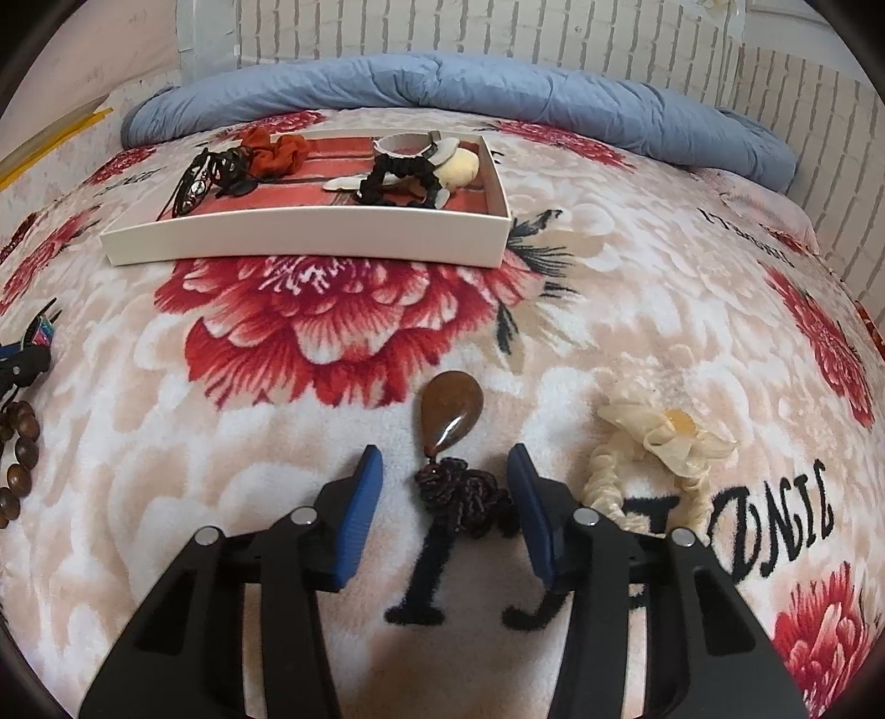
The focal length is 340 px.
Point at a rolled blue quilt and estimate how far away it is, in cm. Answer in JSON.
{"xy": [454, 93], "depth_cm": 55.4}
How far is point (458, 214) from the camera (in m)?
0.17
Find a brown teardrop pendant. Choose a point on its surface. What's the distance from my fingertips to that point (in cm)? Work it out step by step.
Where the fingertips would meet: pixel (446, 456), depth ~ 12.9 cm
Brown teardrop pendant: pixel (451, 412), depth ~ 13.5 cm
Forward = object depth - fingertip depth = 13.5 - 12.9 = 0.6 cm
Right of the fingertips ~ 0.2 cm
Down from the fingertips ~ -1.7 cm
Total distance = sqrt(forward**2 + right**2 + down**2) = sqrt(0.6**2 + 0.2**2 + (-1.7)**2) = 1.8 cm
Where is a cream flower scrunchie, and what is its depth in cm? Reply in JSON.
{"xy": [657, 442], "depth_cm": 10.4}
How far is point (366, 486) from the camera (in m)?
0.09
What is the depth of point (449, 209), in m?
0.24
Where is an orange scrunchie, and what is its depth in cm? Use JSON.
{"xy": [276, 149], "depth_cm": 28.2}
